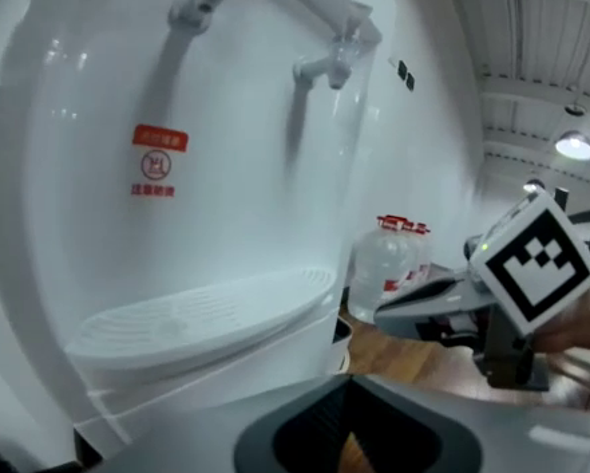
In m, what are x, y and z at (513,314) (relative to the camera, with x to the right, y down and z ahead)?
(0.129, 0.041, 0.071)

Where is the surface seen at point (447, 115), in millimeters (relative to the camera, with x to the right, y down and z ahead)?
(1327, -1204, 1455)

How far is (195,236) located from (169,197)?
0.107 feet

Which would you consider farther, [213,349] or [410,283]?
[410,283]

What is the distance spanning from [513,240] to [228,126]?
0.659 ft

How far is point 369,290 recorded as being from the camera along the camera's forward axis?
842 mm

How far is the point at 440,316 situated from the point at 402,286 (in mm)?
860

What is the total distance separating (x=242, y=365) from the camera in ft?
0.496

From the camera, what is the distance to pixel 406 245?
824 mm

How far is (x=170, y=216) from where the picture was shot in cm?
13.2

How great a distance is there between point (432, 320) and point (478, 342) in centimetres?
4.0

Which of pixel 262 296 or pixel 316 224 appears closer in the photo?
pixel 262 296

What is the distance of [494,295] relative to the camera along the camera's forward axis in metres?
0.082

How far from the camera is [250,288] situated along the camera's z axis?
164 mm

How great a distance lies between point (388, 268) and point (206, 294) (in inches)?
32.25

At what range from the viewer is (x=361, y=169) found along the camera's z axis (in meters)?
0.220

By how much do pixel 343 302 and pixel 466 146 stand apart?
9.371 feet

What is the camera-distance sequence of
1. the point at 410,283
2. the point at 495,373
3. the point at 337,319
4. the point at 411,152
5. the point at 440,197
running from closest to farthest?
the point at 495,373 < the point at 337,319 < the point at 410,283 < the point at 411,152 < the point at 440,197

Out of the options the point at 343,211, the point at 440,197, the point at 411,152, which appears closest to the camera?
the point at 343,211

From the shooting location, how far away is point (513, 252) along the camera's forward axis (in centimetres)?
7.4

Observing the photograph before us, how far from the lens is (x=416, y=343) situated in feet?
2.302

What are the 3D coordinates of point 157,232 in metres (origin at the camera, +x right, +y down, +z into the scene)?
(-0.092, -0.005, 0.127)

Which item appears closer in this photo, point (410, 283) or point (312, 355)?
point (312, 355)
